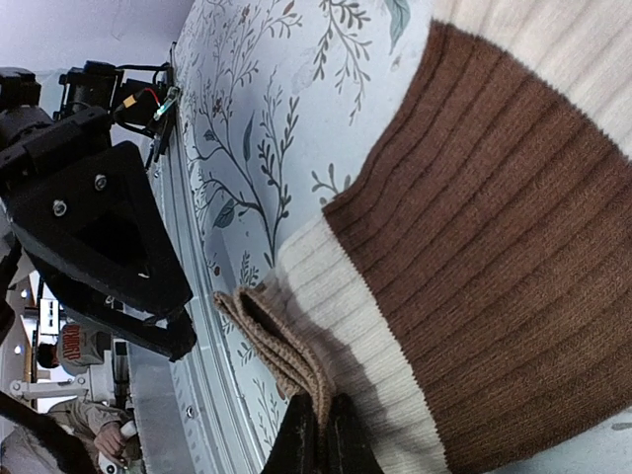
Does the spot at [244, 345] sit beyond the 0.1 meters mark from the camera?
yes
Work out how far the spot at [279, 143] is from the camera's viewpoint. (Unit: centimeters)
14.4 centimeters
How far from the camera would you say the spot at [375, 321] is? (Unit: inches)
3.3 inches
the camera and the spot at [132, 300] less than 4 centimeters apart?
no
